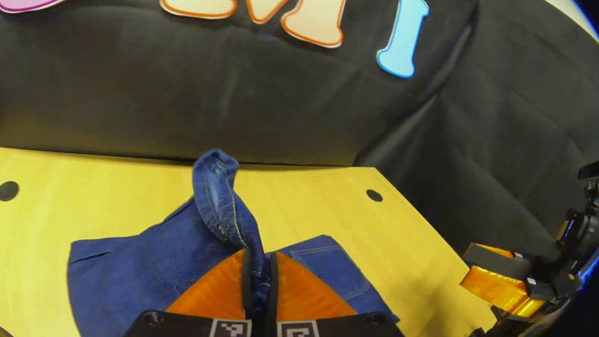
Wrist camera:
- Guess how far the spot at (330, 95) is from the lens. I need it in centimetres. Just the number.
= 51.6
- Any idea how far the spot at (119, 145) is from the spot at (414, 80) in centimetres? Just the number.
= 75.6
- So which is further, the spot at (414, 80) or the worktop near (101, 190)?
= spot at (414, 80)
- Distance of the spot at (119, 145) from camera < 80 centimeters?
= Yes
- From where this photo was taken, how far away is the spot at (217, 325) in centimetres? Just the number.
= 6.2
- What's the depth of the spot at (200, 7) in this frame in centimetres? Just the number.
= 25.4
- Give the depth of the spot at (149, 78) relative to the camera. I need it in centimetres. Just the number.
= 30.0
